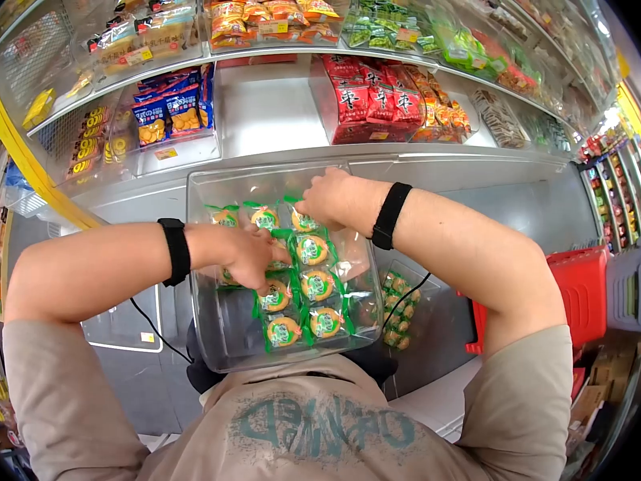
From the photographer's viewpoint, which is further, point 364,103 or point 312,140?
point 312,140

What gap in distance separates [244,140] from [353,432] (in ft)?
2.037

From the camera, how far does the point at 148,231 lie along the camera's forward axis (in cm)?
19.7

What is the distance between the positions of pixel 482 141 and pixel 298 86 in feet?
2.430

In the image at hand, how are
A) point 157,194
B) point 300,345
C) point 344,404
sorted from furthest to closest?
point 157,194 → point 300,345 → point 344,404

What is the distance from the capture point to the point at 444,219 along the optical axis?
204mm

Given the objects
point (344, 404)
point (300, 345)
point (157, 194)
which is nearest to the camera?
point (344, 404)

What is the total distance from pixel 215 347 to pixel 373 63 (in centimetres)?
76.8

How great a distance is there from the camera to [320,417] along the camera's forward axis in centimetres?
25.0

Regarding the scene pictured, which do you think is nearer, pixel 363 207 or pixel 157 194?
pixel 363 207

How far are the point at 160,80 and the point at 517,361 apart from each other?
83.2 cm

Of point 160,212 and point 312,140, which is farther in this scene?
point 312,140

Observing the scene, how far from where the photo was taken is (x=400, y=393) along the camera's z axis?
2.961 feet

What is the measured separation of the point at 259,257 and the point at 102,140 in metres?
0.572

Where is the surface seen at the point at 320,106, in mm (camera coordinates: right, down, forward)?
(5, -368, 610)

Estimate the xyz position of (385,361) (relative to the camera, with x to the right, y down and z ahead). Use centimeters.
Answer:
(14.4, 26.2, 47.8)

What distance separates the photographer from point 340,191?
0.272 m

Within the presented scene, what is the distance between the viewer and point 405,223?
226mm

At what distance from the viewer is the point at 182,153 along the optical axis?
1.658 ft

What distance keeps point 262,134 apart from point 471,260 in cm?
56.0

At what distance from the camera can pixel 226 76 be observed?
602 millimetres

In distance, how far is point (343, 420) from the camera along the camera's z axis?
0.220 meters

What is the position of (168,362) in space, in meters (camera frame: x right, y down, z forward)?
(-0.571, 0.479, 0.733)
